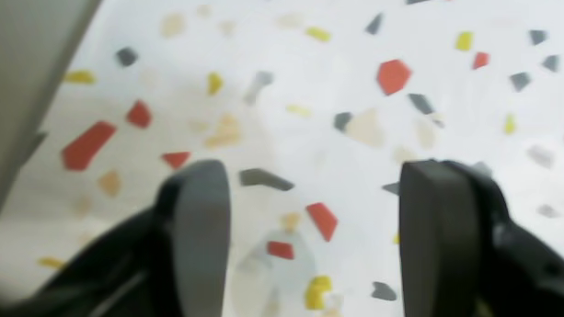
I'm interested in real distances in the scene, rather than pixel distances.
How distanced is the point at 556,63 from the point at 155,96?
0.15m

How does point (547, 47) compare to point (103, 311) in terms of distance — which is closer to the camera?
point (103, 311)

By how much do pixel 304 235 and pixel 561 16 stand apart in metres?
0.13

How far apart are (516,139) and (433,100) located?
3.3cm

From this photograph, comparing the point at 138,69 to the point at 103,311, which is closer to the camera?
the point at 103,311

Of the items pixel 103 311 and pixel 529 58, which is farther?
pixel 529 58

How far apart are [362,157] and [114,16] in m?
0.11

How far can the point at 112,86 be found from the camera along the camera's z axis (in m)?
0.19

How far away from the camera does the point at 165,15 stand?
0.20 metres

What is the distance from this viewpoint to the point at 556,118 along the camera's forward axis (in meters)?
0.18

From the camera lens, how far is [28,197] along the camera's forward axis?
0.612 ft

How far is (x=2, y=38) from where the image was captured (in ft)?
0.69

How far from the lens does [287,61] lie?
0.19 meters

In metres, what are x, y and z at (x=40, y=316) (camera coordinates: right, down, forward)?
(-0.031, 0.021, 0.066)

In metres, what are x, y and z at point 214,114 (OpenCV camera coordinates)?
(-0.024, -0.015, 0.190)

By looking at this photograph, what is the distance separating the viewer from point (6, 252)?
0.593 feet

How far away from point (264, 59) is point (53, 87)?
8.1 centimetres

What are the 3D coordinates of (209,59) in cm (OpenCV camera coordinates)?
(-2.6, -3.6, 19.5)

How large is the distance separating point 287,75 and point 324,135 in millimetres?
26

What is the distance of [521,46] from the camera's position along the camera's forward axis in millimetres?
187

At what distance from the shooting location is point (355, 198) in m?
0.18
